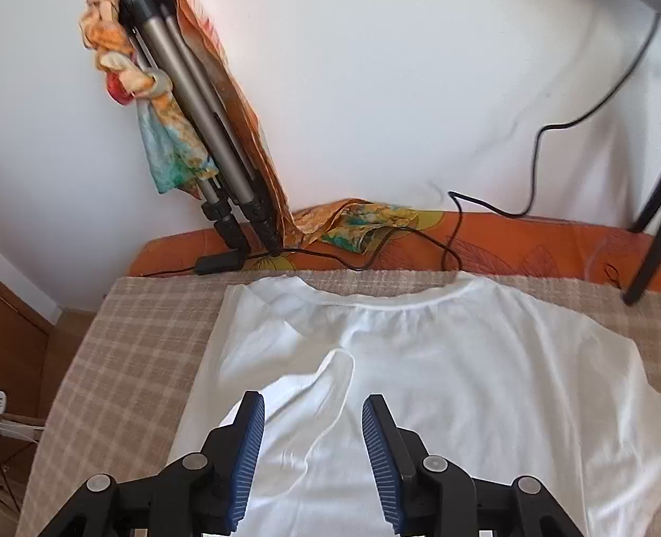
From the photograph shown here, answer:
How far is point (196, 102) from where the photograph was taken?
21.5 cm

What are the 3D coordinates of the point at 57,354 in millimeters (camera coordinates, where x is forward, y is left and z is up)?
(996, 1175, -327)

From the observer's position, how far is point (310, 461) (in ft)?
0.59

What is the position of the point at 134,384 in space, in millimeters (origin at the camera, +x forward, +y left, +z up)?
(282, 207, -117)

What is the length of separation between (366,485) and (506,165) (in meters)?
0.28

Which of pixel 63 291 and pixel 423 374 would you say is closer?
pixel 423 374

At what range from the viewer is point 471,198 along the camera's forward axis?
284 mm

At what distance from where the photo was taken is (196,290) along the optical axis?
0.34 metres

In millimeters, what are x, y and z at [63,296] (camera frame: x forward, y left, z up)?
(991, 1079, -75)

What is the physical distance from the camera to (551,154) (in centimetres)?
22.6

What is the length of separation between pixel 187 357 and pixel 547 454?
1.002 feet

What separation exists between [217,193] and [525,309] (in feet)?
0.94

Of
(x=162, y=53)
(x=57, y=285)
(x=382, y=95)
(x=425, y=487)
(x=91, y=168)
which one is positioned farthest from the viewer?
(x=57, y=285)

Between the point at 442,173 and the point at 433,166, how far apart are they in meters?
0.01

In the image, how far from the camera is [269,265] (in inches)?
13.10

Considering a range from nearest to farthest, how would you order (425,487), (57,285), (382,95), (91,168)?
1. (425,487)
2. (382,95)
3. (91,168)
4. (57,285)

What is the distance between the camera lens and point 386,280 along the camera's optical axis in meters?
0.26

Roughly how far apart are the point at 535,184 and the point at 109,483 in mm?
341

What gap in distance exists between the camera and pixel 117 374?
30.1 cm

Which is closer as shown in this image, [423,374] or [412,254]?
[423,374]

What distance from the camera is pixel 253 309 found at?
0.26 m

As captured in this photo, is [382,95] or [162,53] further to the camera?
[382,95]

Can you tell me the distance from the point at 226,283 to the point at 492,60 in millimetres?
323
